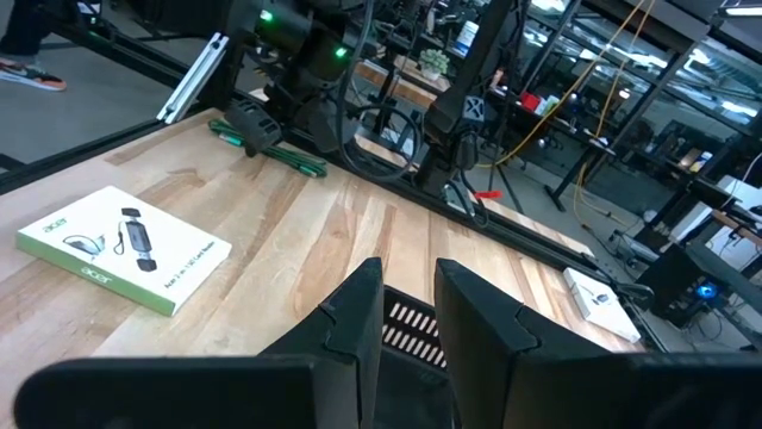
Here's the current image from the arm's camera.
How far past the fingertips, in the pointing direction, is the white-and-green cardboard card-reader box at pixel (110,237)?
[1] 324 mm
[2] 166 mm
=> 2
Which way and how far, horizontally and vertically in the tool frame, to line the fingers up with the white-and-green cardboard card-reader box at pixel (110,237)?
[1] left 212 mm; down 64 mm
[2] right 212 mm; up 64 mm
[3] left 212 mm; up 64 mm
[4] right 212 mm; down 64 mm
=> 1
